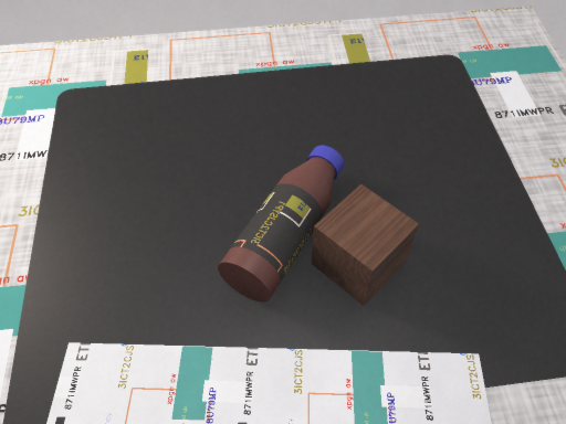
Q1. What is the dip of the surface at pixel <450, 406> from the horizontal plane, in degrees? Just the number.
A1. 0

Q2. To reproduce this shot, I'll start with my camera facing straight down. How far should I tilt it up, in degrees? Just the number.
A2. 36

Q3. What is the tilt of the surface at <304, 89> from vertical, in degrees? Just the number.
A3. 90

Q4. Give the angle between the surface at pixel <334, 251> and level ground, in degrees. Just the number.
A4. 90

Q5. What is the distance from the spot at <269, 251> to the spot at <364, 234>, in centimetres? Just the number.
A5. 6.9

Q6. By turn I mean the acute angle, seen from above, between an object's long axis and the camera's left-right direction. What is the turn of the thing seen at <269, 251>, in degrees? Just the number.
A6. 61

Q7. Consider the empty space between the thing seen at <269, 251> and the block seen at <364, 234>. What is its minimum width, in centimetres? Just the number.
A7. 0.8

